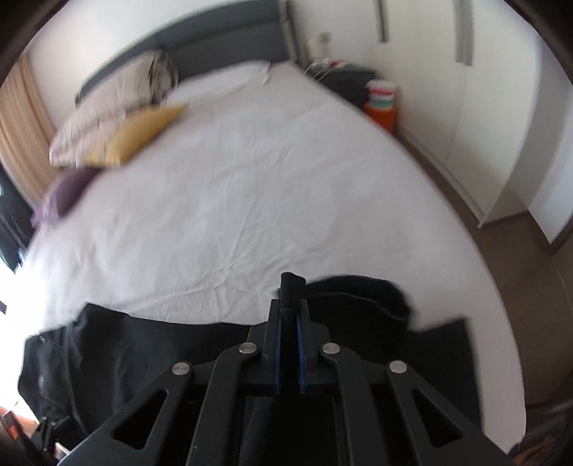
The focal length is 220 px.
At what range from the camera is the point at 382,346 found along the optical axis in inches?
7.13

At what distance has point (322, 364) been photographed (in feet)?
0.243

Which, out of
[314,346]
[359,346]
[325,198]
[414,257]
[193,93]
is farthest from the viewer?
[193,93]

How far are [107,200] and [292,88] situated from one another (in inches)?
37.18

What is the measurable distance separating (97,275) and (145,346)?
0.322m

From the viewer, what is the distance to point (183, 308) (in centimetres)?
28.0

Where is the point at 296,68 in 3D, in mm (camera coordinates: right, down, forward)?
(81, -1485, 1319)

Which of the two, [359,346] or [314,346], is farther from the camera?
[359,346]

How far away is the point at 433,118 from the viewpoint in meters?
1.016

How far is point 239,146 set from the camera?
0.536 metres

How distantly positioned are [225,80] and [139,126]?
77.6 centimetres

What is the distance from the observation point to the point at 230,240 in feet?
1.115

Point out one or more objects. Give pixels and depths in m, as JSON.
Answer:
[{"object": "nightstand", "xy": [351, 82], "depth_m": 1.362}]

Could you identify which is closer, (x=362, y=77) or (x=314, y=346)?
(x=314, y=346)

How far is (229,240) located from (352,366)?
302mm

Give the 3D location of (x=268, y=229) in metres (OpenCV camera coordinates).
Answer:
(-0.028, -0.036, 0.340)

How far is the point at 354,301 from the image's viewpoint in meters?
0.206

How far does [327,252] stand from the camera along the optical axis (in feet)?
0.979
